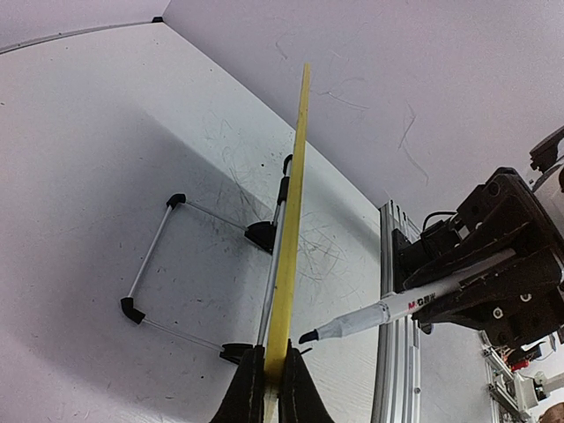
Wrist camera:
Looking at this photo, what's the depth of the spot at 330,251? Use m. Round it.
0.48 m
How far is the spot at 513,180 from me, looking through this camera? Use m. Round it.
0.14 m
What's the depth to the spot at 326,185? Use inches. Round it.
24 in
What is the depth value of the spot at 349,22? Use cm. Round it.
54 cm
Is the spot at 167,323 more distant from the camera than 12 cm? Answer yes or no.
yes
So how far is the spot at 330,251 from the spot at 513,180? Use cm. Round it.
36 cm
